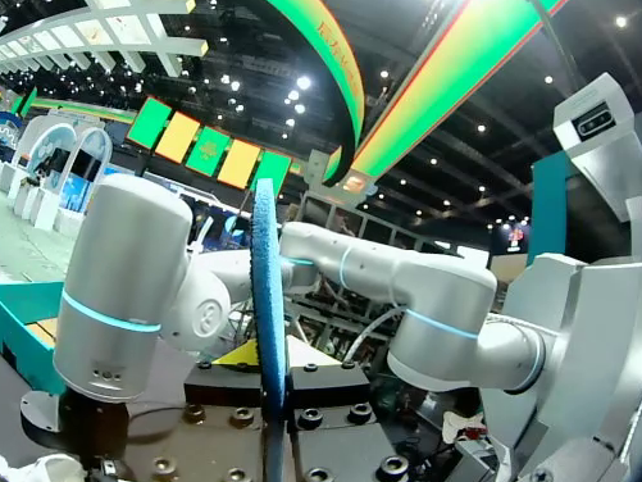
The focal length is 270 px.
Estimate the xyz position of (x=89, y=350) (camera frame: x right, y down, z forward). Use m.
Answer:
(-0.168, 0.084, 0.133)

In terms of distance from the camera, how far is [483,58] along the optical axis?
2.763 meters

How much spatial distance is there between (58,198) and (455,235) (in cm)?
990.2

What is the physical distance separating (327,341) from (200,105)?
703.9cm

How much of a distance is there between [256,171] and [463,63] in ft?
17.851

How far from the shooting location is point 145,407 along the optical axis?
468mm

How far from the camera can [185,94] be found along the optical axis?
19.730ft

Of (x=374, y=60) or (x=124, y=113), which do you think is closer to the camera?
(x=374, y=60)

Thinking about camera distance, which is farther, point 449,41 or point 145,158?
point 145,158

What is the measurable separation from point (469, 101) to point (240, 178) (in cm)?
573.0

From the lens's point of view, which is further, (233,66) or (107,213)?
(233,66)

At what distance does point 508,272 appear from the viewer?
5527mm

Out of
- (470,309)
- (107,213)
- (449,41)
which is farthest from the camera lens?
(449,41)

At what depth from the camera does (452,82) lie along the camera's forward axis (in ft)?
11.373

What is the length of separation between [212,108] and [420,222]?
677.6cm

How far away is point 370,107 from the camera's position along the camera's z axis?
539.0 centimetres

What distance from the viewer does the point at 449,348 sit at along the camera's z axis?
0.991 ft

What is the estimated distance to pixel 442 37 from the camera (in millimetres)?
2823

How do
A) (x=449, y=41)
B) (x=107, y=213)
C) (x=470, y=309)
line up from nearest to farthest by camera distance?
(x=107, y=213) → (x=470, y=309) → (x=449, y=41)

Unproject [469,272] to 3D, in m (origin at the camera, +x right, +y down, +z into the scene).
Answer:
(0.196, 0.041, 0.316)

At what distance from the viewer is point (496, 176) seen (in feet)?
18.770

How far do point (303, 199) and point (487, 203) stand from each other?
6.607 meters

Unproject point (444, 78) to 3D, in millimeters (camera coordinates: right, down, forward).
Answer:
(2080, -2567, 3493)
